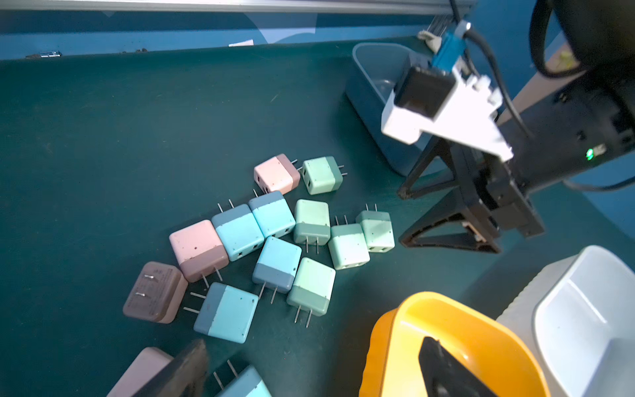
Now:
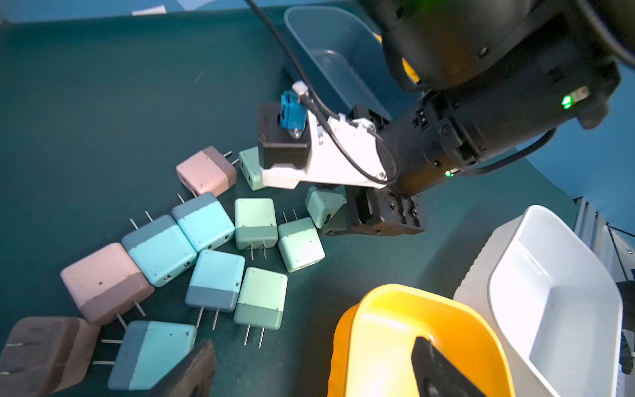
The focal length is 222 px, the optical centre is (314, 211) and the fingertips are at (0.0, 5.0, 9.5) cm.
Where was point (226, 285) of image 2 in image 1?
[286, 268]
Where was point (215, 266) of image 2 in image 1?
[278, 251]
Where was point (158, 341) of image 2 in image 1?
[231, 302]
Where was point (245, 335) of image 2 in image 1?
[295, 315]
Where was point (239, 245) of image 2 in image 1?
[297, 239]
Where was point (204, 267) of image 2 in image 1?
[269, 250]
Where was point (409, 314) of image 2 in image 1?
[447, 330]
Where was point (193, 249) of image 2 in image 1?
[262, 235]
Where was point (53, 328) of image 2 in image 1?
[167, 272]
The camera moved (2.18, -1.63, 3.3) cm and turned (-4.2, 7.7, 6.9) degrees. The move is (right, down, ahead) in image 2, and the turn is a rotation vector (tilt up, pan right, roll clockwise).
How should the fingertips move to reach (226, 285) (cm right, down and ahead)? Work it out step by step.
In image 1: (286, 268)
Lens distortion: small
With the camera's turn undone = (286, 268) rotated by (4.2, -7.7, -6.9) degrees = (262, 257)
Shift in x = 262 - 226 = 36 px
Pixels from centre = 262 - 314 = -52 px
Depth = (focal length * move right - pixels from centre * move ahead) / shift = (222 * 2.18 - (-52) * 3.3) / 36 = (483.96 - (-171.6)) / 36 = 655.56 / 36 = 18.2 cm
Right of the camera ~ -7.1 cm
Down from the camera ~ 5.6 cm
Offset = (right, down, depth) - fingertips = (-7.1, 5.6, 18.2) - (0.0, 5.0, 9.5) = (-7.1, 0.6, 8.7) cm
Between the fingers? no
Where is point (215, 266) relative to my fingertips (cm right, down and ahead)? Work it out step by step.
In image 1: (278, 251)
Lens distortion: small
With the camera's turn undone = (278, 251) rotated by (4.2, -7.7, -6.9) degrees = (251, 241)
Shift in x = 251 - 215 = 36 px
Pixels from centre = 251 - 314 = -63 px
Depth = (focal length * move right - pixels from centre * move ahead) / shift = (222 * 2.18 - (-63) * 3.3) / 36 = (483.96 - (-207.9)) / 36 = 691.86 / 36 = 19.2 cm
Right of the camera ~ -8.5 cm
Down from the camera ~ 4.4 cm
Offset = (right, down, depth) - fingertips = (-8.5, 4.4, 19.2) - (0.0, 5.0, 9.5) = (-8.5, -0.6, 9.7) cm
Between the fingers? no
